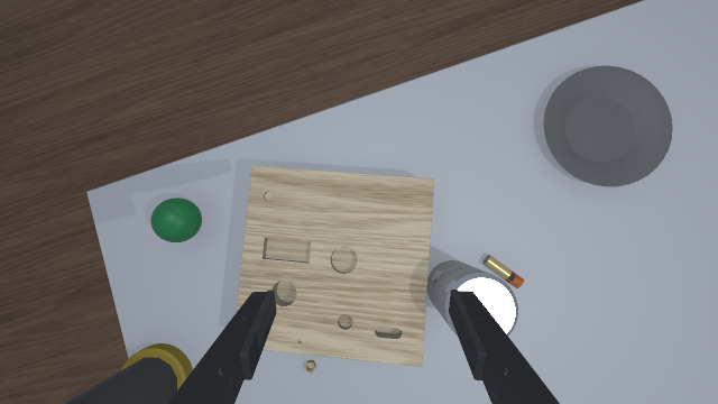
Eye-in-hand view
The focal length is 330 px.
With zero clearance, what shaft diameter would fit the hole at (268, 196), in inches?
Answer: About 0.4 inches
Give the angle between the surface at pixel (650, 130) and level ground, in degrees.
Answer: About 24 deg
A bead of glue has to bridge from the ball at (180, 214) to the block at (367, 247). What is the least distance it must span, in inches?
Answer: About 2.9 inches
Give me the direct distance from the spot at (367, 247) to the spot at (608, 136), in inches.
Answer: About 13.4 inches
